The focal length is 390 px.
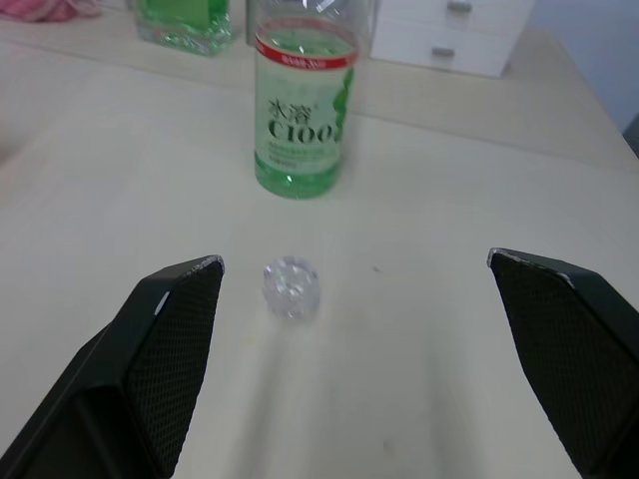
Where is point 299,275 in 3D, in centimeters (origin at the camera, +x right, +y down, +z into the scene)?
(-1.2, 2.2, 22.6)

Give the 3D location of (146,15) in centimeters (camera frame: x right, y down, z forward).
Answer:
(-18.8, -24.1, 41.8)

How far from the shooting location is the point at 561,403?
0.07 metres

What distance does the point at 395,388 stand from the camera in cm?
19.5

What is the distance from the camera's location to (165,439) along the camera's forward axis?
67 millimetres

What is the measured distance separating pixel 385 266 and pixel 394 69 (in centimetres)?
30.2

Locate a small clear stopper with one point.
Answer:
[291, 286]

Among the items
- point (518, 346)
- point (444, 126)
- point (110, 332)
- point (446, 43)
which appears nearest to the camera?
point (110, 332)

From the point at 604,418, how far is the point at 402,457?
13.0 centimetres

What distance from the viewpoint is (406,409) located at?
188mm

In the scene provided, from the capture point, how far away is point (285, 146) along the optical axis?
25.8cm

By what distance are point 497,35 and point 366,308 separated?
38.6 centimetres

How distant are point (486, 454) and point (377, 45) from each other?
16.78 inches

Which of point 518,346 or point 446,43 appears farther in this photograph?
point 446,43

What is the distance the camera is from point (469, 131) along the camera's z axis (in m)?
0.38

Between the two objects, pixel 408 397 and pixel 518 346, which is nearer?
pixel 518 346

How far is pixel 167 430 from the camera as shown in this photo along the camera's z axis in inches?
2.66

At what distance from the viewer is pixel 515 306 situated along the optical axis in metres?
0.09
